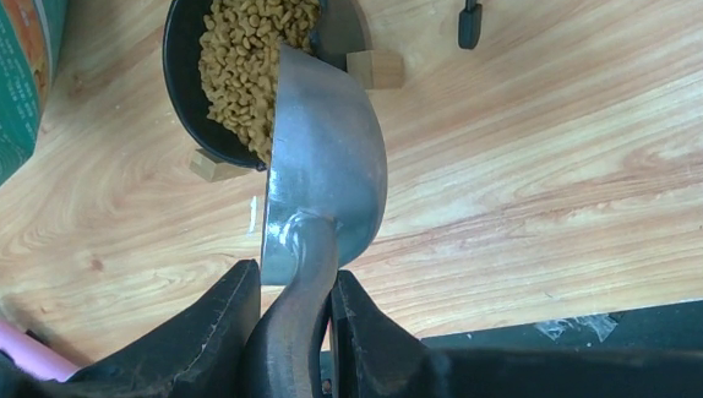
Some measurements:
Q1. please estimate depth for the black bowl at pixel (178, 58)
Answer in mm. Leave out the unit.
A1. 332

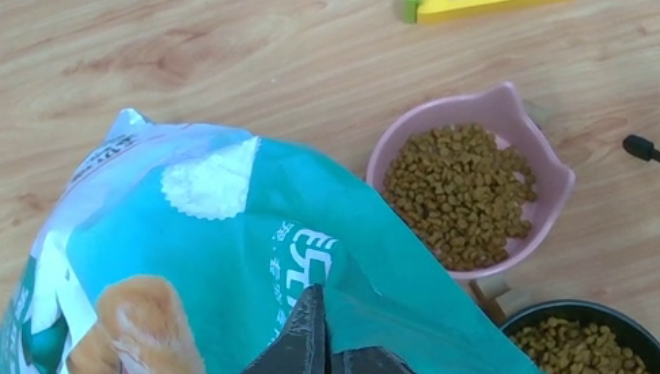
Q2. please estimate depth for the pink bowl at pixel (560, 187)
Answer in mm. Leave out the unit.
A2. 371

